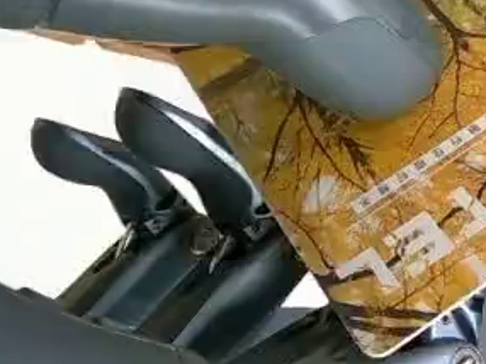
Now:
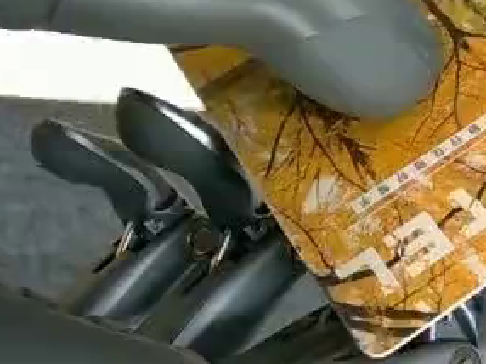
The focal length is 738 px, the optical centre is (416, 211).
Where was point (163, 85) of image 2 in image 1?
out of view
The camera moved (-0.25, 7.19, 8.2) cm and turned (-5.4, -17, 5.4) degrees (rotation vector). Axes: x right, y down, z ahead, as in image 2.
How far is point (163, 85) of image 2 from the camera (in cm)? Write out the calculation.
Same point in image 1: out of view, so can't triangulate
Depth ~ 32.8 cm
